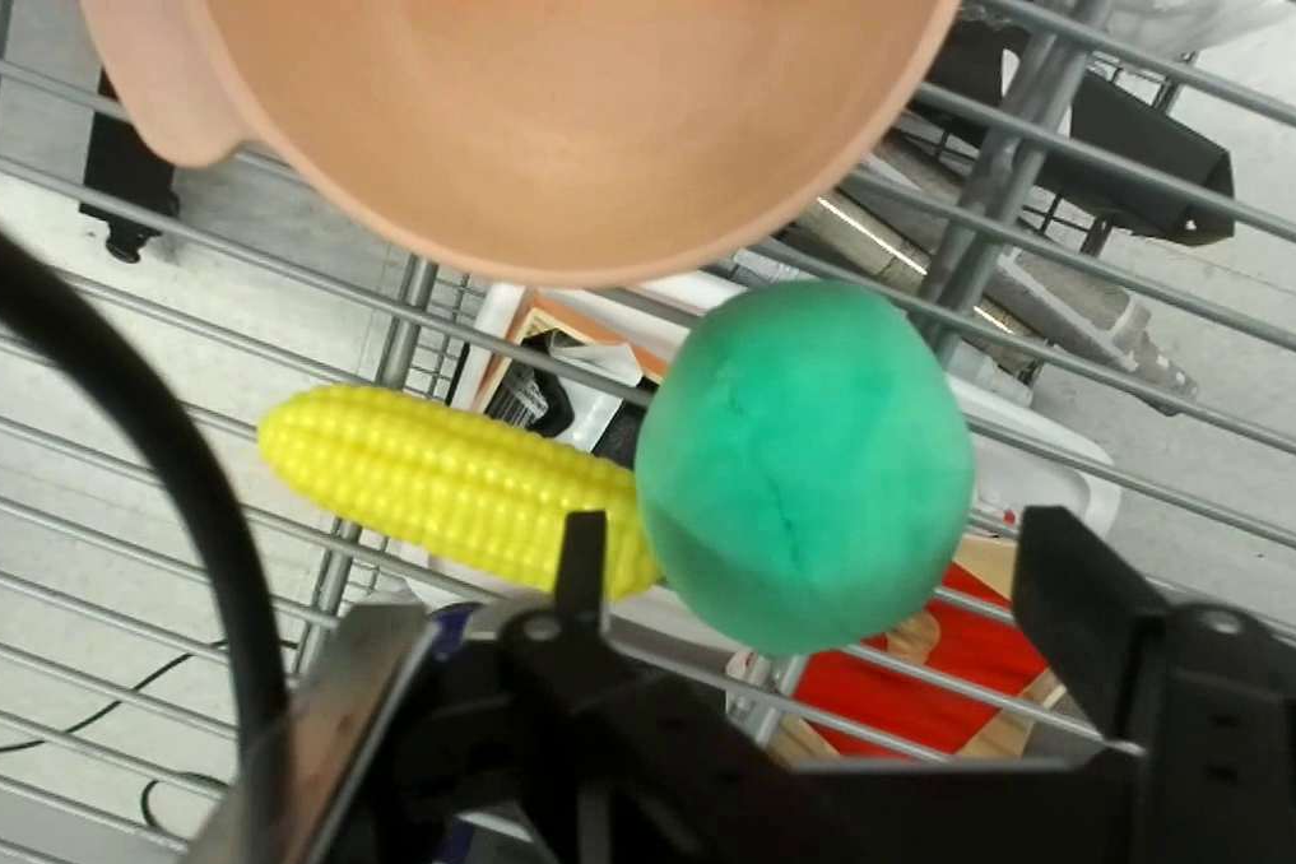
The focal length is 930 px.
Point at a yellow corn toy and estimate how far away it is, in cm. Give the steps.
Location: (453, 484)
Edge pixels: (439, 557), (488, 419)
Size in the image = √((488 - 439)² + (557 - 419)²) = 146 px
Physical size ≈ 3.3 cm
Depth = focal length × physical size / size in the image = 930 × 3.3 / 146 = 21.0 cm
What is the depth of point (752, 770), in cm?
8.5
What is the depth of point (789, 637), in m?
0.176
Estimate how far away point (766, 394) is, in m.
0.168
